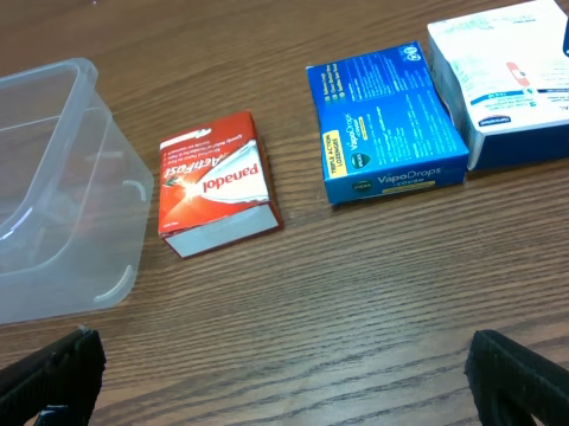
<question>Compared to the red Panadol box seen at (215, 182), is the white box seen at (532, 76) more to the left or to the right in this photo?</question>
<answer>right</answer>
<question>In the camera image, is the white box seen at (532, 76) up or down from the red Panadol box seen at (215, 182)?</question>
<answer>up</answer>
